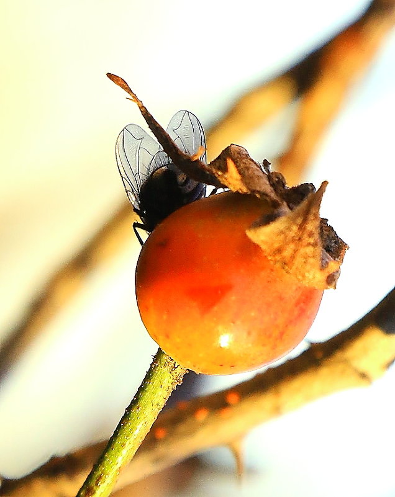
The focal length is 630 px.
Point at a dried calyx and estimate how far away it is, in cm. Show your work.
Pixel: (286, 215)
Endpoints: (109, 74), (338, 267)
Size in pixels = √((338 − 109)² + (267 − 74)²) = 299 px
Real size ≈ 1.7 cm
Depth = focal length × real size ÷ size in pixels = 630 × 1.7 ÷ 299 = 3.6 cm
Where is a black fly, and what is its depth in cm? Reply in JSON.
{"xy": [159, 170], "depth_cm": 4.5}
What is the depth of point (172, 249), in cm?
3.6
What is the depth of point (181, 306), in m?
0.036
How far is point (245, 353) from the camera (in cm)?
3.6
